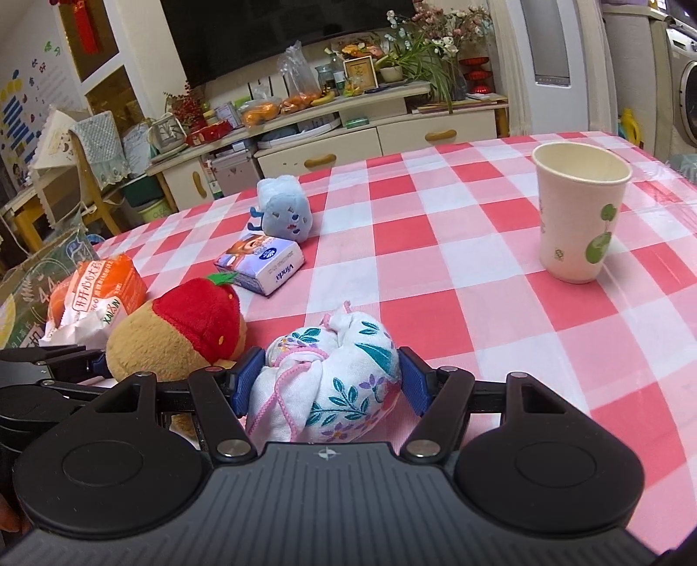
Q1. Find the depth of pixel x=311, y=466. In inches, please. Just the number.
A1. 2

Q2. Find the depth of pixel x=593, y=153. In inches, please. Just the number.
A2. 6

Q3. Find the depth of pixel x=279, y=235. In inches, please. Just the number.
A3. 12

